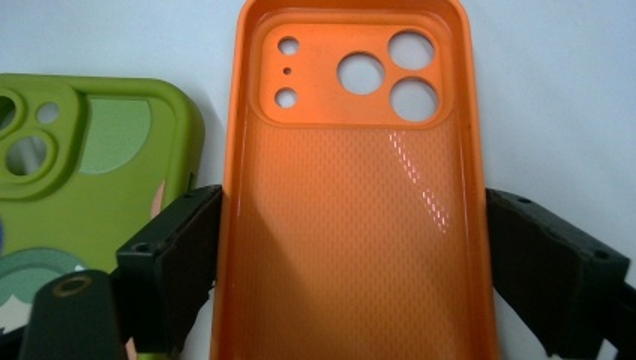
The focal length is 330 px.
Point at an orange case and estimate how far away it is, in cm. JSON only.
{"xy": [354, 263], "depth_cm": 8.6}
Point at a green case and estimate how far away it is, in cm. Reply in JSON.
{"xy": [102, 135], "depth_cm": 9.8}
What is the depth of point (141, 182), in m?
0.095
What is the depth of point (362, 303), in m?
0.084
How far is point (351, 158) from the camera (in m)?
0.093
